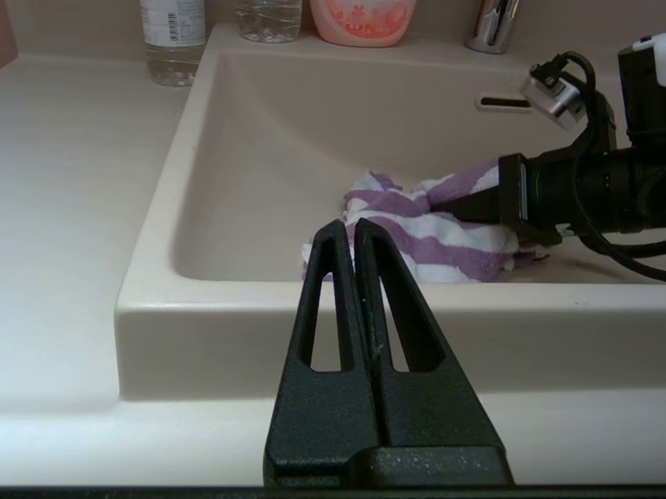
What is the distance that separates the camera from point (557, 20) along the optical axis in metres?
0.54

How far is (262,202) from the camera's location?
34.2 centimetres

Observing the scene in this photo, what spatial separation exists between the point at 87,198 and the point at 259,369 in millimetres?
193

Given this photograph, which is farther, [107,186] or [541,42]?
[541,42]

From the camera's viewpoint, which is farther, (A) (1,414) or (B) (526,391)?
(B) (526,391)

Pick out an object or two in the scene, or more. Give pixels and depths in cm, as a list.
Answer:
- purple-and-white striped towel (434, 240): 31.7 cm
- cream sink basin (253, 172): 35.7 cm

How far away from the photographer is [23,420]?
17.4 centimetres

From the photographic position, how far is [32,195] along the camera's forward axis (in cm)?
29.1

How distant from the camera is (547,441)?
0.20m

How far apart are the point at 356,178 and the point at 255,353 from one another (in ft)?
1.03

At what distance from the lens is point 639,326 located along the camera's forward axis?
0.650ft

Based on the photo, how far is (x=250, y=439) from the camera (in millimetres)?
180

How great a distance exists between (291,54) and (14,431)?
1.205 ft

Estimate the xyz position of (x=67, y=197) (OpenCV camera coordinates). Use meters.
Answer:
(-0.178, -0.035, 0.294)

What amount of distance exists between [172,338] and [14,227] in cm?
17.3

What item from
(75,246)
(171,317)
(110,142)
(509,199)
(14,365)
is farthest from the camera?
(110,142)

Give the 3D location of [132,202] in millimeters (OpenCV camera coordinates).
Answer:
(-135, -32, 298)

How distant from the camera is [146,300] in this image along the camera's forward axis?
0.16 meters
